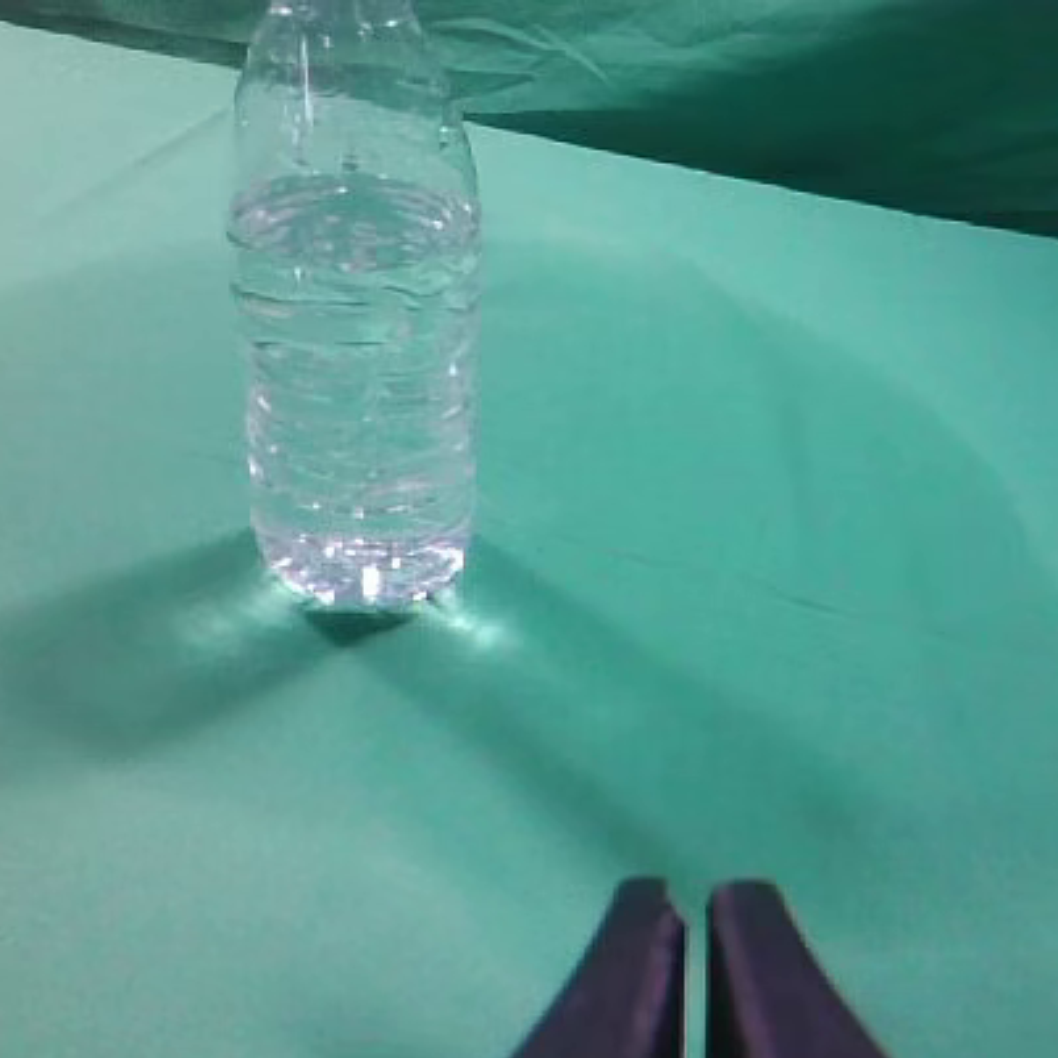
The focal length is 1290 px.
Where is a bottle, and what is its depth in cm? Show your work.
Pixel: (356, 211)
Edge pixels: (238, 305), (475, 305)
Size in the image = 475 - 238 = 237 px
Physical size ≈ 5.6 cm
Distance from the camera = focal length * physical size / size in the image = 1290 * 5.6 / 237 = 30.5 cm
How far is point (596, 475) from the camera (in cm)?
42.9
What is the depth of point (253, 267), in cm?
29.7
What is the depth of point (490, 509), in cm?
40.6
